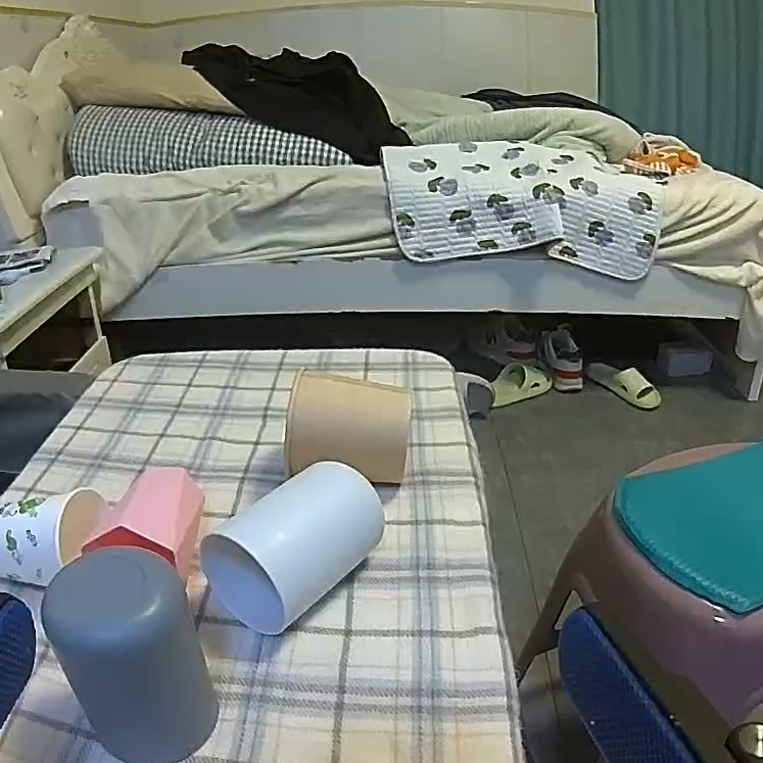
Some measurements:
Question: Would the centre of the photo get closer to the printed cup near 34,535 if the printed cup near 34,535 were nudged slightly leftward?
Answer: no

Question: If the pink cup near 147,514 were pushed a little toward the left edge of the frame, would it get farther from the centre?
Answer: yes

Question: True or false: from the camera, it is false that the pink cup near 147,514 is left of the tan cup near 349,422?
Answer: false

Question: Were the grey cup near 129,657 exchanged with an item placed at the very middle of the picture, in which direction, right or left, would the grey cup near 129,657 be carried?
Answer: right

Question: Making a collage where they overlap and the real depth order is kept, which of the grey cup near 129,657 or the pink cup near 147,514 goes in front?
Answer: the grey cup

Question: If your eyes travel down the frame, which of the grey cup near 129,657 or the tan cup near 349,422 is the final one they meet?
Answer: the grey cup

